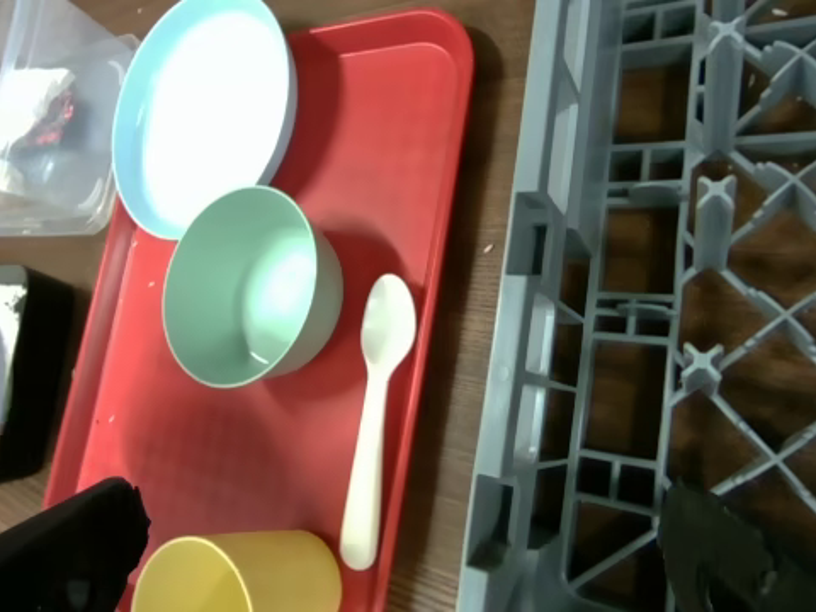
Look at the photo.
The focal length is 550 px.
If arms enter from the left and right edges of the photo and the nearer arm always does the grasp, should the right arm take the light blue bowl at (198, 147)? No
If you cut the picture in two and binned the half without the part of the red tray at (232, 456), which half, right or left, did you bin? Right
